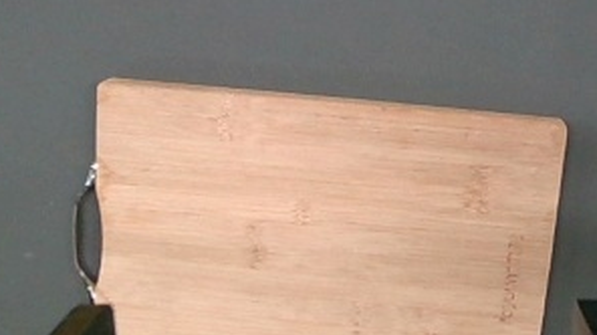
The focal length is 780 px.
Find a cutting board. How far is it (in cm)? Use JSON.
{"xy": [339, 255], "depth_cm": 56.7}
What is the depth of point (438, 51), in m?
0.552
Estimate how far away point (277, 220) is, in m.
0.564
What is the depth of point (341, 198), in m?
0.559
